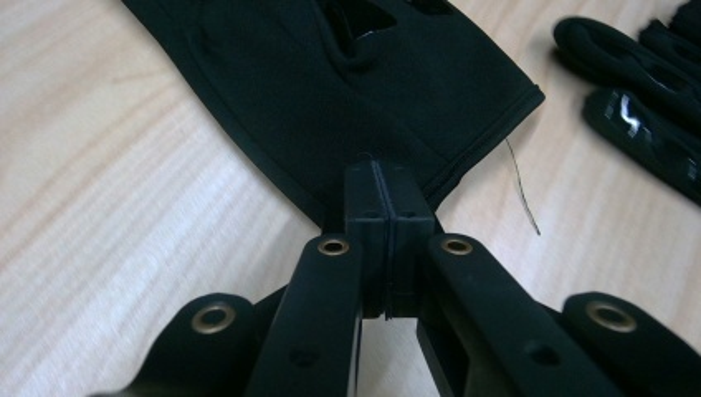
What's the z-distance of point 429,124 from the camera? Roughly is fine. Tell me briefly.
Roughly 11 centimetres.

Could you work out the distance between point 429,124 and point 333,124? Roughly is fine. Tell me briefly.
3 centimetres or so.

How far is point 15,215 from where the picture was taken? Roughly is fine. Tell me briefly.
That's 10 centimetres.

